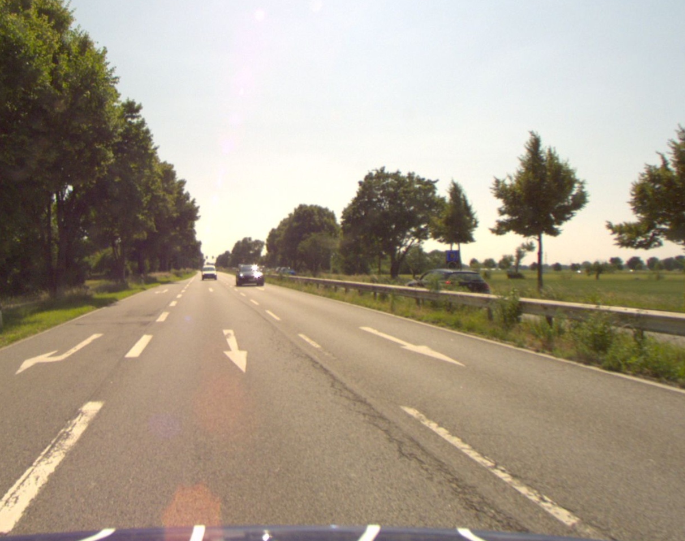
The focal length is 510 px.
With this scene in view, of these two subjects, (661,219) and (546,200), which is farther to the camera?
(546,200)

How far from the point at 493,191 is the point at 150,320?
95.6 ft

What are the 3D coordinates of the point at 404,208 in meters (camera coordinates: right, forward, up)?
(5.81, 59.99, 6.73)

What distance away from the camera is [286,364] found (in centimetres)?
885

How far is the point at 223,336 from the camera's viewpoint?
39.2ft

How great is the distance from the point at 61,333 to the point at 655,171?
27063 millimetres

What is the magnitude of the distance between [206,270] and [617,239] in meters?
41.5

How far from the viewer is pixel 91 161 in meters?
16.8

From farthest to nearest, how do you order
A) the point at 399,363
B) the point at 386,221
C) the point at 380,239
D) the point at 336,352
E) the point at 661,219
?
the point at 380,239, the point at 386,221, the point at 661,219, the point at 336,352, the point at 399,363

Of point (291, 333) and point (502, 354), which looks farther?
point (291, 333)

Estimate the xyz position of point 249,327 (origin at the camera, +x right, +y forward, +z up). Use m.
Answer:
(-2.59, 13.75, -1.54)

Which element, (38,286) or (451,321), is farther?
(38,286)

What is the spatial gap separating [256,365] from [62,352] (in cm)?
422

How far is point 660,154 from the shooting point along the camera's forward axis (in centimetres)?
2934

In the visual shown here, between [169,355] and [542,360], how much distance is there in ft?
20.8

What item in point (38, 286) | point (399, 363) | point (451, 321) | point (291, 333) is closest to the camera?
point (399, 363)

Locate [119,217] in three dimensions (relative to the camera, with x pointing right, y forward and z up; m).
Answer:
(-13.01, 27.77, 3.13)

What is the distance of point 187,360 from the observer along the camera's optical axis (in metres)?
8.81

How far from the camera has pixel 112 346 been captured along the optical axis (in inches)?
409

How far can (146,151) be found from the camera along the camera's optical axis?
2391cm

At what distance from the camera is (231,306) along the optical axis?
2015 cm

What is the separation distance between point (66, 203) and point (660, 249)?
28626 mm

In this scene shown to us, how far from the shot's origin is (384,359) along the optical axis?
947 cm
